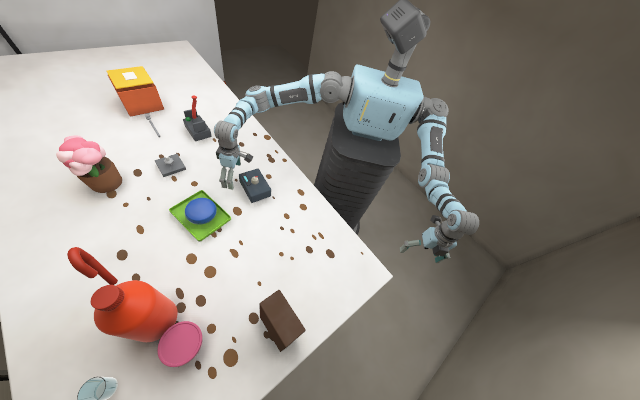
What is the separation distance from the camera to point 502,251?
2.061 metres

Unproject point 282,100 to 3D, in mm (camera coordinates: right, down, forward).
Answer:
(-148, -392, 927)

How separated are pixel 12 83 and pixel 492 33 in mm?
2619

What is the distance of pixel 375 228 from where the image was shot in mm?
2074

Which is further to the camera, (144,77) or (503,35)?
(503,35)

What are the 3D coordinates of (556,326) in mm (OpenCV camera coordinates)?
(1117, 598, 1112)

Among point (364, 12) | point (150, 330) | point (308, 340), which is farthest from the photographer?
point (364, 12)

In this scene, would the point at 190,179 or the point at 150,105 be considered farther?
the point at 150,105

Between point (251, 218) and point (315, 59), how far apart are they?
8.526 feet

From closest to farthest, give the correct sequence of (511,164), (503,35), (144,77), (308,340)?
(308,340), (144,77), (503,35), (511,164)

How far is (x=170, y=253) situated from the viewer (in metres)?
0.799

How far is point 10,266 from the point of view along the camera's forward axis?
2.265 ft

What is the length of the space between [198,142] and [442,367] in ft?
6.428

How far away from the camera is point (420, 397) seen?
1417 millimetres

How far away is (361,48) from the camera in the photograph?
229.3 centimetres

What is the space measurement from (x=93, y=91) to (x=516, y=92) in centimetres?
244.2

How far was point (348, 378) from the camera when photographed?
55.63 inches

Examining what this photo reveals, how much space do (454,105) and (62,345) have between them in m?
2.424

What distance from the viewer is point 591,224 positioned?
153.7 centimetres

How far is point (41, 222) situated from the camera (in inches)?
30.48

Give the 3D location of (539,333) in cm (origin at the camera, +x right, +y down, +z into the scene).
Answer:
(107.5, 65.4, 115.4)

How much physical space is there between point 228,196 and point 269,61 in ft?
10.156

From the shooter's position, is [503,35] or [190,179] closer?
[190,179]
